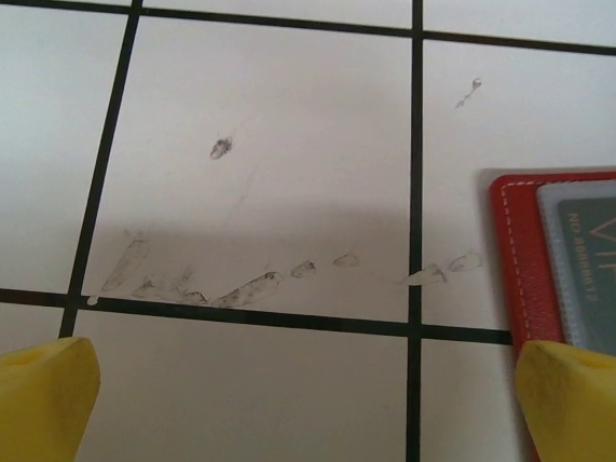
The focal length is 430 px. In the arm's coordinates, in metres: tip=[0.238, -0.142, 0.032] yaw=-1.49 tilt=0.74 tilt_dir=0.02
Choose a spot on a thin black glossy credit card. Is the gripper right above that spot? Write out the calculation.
Thin black glossy credit card: at (594, 219)
Where the gripper would land: (301, 353)
Offset right in the image ≈ 0.087 m
Offset up in the image ≈ 0.037 m
Image right, in the arm's axes = (cos(yaw), sin(yaw)) = (cos(-1.49), sin(-1.49)) = (0.081, -0.997)
Image up, in the arm's axes = (-sin(yaw), cos(yaw)) = (0.997, 0.081)
Move = offset right · image right + offset up · image up = 0.087 · (0.081, -0.997) + 0.037 · (0.997, 0.081) = (0.044, -0.084) m
New position = tip + move = (0.238, -0.142) + (0.044, -0.084) = (0.282, -0.226) m
Length of the move = √(0.044² + (-0.084)²) = 0.095 m
Lined up (within 0.02 m)? 0.095 ≥ 0.02, so no
